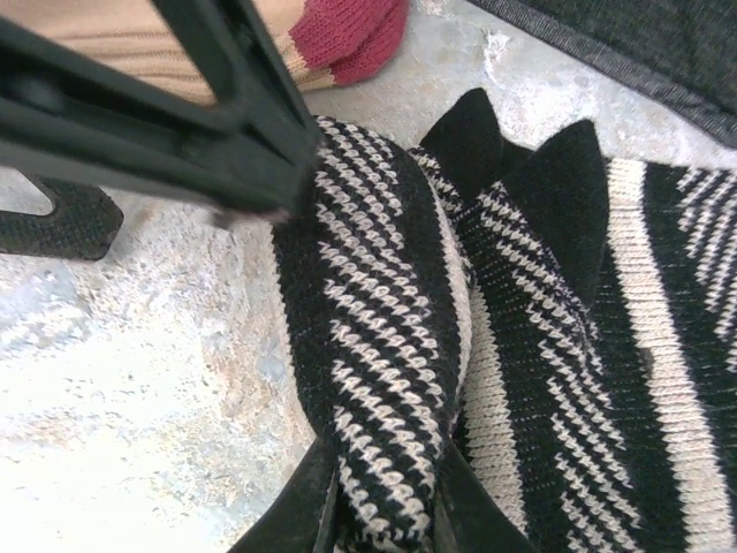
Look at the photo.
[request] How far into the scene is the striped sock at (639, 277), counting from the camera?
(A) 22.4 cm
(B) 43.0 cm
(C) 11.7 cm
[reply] C
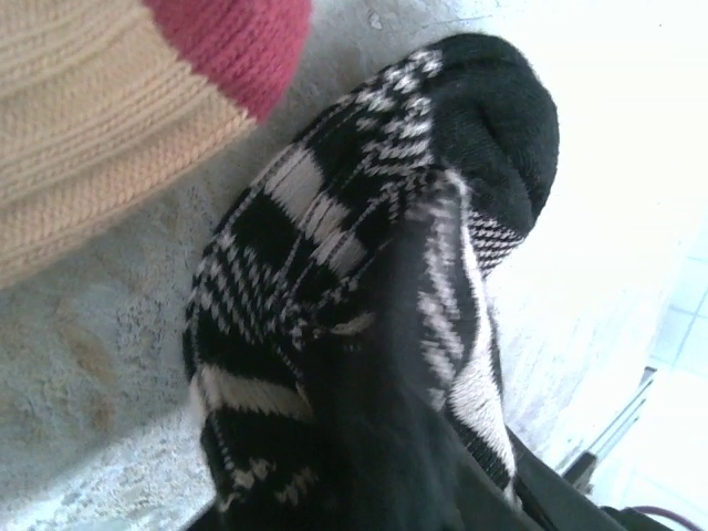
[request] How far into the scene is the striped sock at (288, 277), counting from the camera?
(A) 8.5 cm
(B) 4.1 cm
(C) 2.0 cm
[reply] A
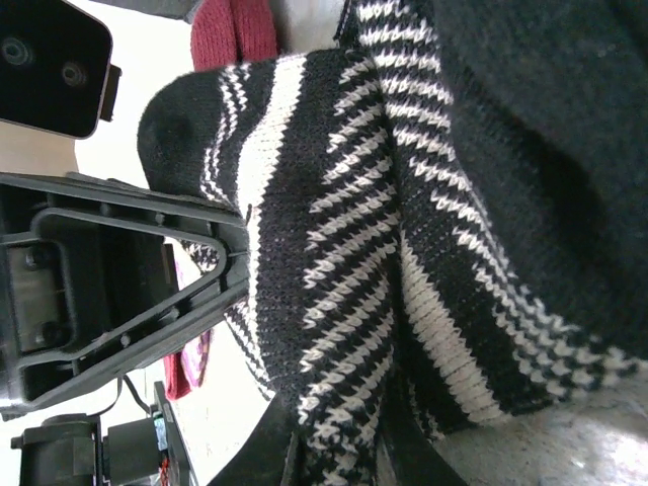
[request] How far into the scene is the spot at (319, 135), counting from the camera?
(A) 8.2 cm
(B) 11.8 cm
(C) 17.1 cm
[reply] A
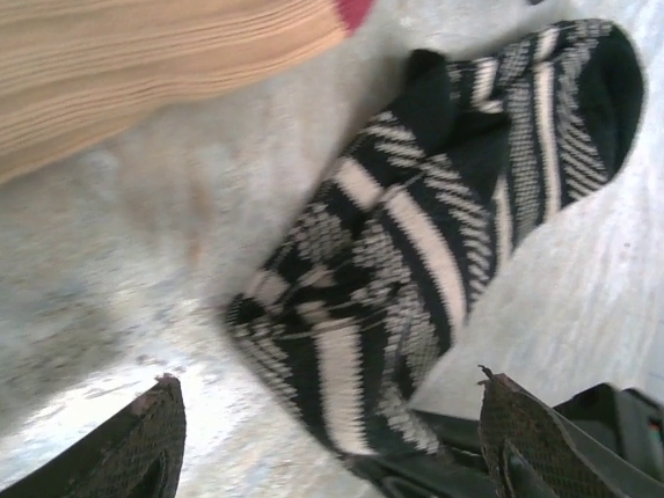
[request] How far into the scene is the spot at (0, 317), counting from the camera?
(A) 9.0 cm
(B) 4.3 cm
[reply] A
